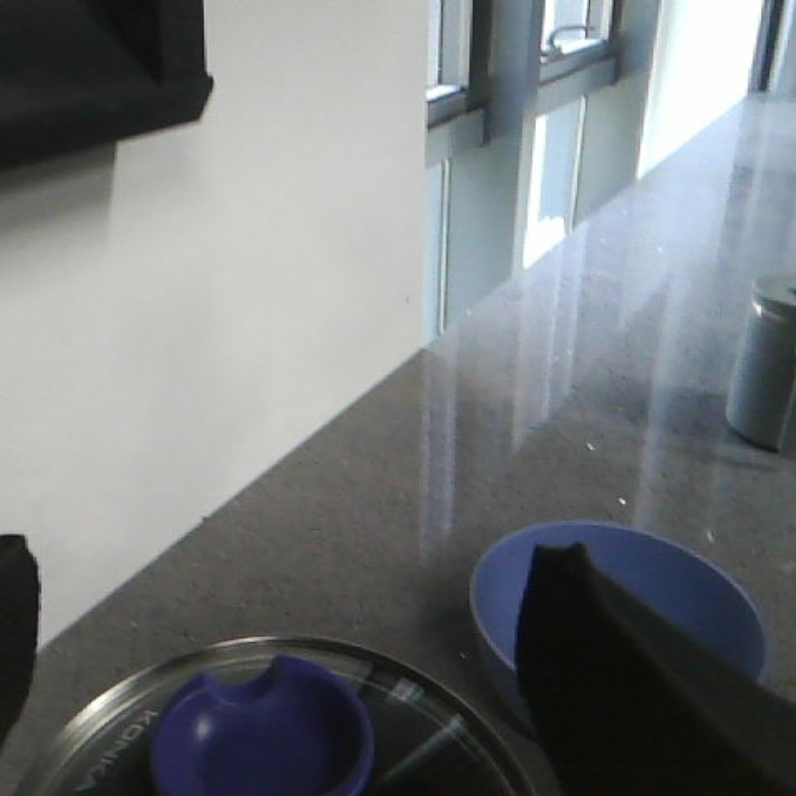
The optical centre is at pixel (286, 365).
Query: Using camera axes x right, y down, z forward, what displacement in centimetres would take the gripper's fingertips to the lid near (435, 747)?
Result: 5.4, 10.4, 18.0
